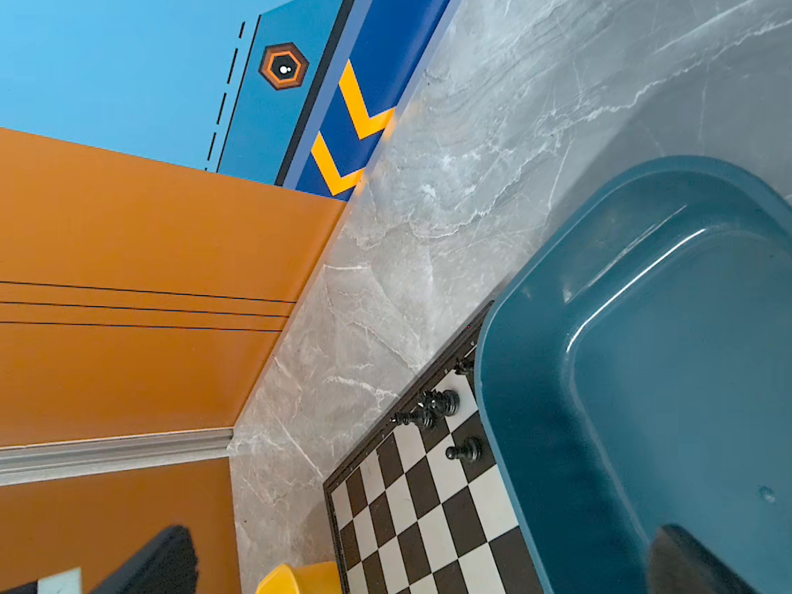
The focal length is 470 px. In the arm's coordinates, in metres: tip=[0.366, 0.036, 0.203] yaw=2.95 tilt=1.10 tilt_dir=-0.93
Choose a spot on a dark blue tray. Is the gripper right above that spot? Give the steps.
Dark blue tray: at (708, 387)
Going straight down, the gripper lands at: (771, 453)
Gap right in the picture ≈ -0.022 m
Gap up in the picture ≈ 0.026 m
Picture right, in the arm's axes = (cos(yaw), sin(yaw)) = (cos(2.95), sin(2.95)) = (-0.982, 0.190)
Picture up, in the arm's axes = (-sin(yaw), cos(yaw)) = (-0.190, -0.982)
Move = gap right × picture right + gap up × picture up = -0.022 × (-0.982, 0.190) + 0.026 × (-0.190, -0.982) = (0.017, -0.030) m
Target = tip + move = (0.366, 0.036) + (0.017, -0.030) = (0.383, 0.006) m
Length of the move = √(0.017² + (-0.030)²) = 0.034 m
Lined up (within 0.02 m)? 0.034 ≥ 0.02, so no
